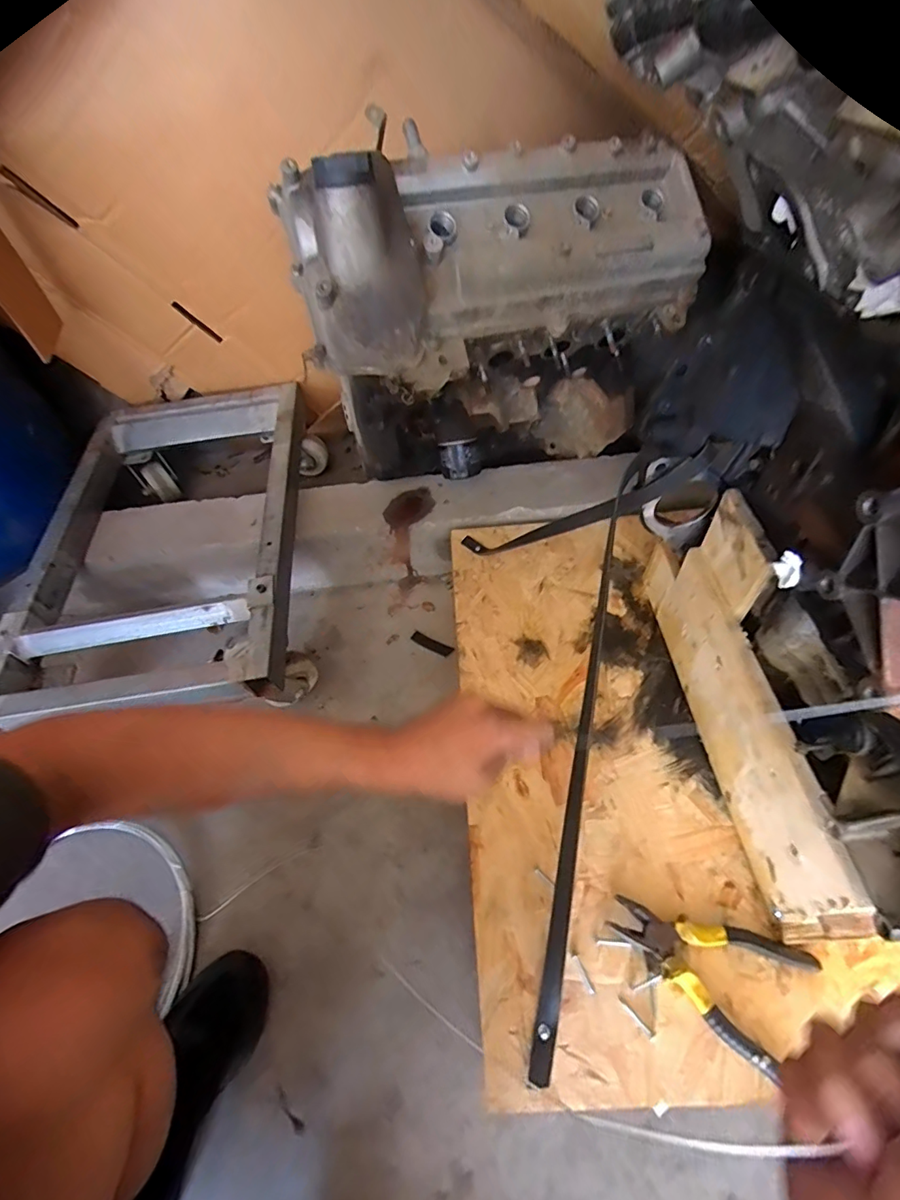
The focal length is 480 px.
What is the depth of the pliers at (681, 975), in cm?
48.6
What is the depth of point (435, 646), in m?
0.864
